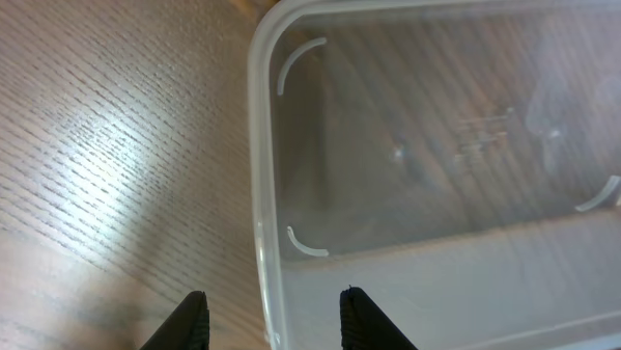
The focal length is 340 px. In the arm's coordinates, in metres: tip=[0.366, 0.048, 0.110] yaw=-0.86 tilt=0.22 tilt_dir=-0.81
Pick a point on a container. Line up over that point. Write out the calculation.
Container: pixel (435, 103)
Spot straight below the gripper: (245, 154)
Gap right in the image ~ 0.121 m
Gap up in the image ~ 0.028 m
Image right, in the arm's axes = (cos(yaw), sin(yaw)) = (cos(-0.86), sin(-0.86)) = (0.652, -0.758)
Image up, in the arm's axes = (-sin(yaw), cos(yaw)) = (0.758, 0.652)
Move = gap right * image right + gap up * image up = 0.121 * (0.652, -0.758) + 0.028 * (0.758, 0.652) = (0.100, -0.073) m
New position = tip + move = (0.366, 0.048) + (0.100, -0.073) = (0.466, -0.025) m
Distance to move = sqrt(0.100**2 + (-0.073)**2) = 0.124 m
Lined up before the move (within 0.02 m)? 0.124 >= 0.02, so no
